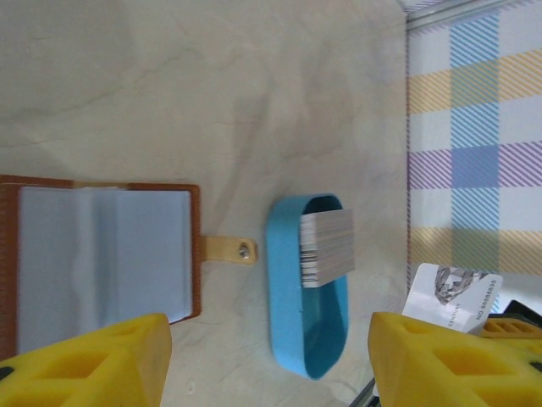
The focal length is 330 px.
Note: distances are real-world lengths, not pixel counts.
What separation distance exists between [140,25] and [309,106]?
8.85 inches

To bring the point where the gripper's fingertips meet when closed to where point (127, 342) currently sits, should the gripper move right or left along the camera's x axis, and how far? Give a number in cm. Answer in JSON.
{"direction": "left", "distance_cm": 3.1}

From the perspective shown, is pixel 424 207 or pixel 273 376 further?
pixel 424 207

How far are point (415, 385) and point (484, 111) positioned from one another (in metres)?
0.79

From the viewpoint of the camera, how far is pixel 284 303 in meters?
0.32

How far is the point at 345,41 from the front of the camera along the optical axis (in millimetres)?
485

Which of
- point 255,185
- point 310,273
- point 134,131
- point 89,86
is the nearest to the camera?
point 89,86

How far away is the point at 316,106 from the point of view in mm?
418

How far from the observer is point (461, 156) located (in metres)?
0.72

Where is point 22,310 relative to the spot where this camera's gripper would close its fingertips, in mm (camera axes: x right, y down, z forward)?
(-123, 18, 73)

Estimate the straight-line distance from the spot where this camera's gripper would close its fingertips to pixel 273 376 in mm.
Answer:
294

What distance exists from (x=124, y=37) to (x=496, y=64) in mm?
749

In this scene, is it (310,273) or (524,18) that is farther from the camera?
(524,18)

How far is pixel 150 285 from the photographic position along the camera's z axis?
0.23 meters

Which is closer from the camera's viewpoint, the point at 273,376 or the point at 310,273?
the point at 310,273

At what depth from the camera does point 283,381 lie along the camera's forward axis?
1.194ft

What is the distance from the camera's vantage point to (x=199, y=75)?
27.1cm

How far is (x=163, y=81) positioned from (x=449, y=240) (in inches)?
28.22

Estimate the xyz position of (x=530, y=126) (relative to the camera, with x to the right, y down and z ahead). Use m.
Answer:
(0.520, -0.153, 0.647)

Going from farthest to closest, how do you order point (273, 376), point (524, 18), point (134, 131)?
point (524, 18)
point (273, 376)
point (134, 131)

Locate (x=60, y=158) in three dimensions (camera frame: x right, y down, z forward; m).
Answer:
(-0.119, -0.027, 0.191)

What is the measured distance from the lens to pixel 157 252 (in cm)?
23.1

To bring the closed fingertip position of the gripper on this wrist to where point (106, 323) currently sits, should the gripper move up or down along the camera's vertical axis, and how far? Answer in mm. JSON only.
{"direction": "down", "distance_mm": 37}

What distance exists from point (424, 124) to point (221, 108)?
63.3 centimetres

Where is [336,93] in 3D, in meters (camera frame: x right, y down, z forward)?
(0.098, -0.154, 0.460)

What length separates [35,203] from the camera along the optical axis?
0.17 meters

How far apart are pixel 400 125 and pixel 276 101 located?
430 millimetres
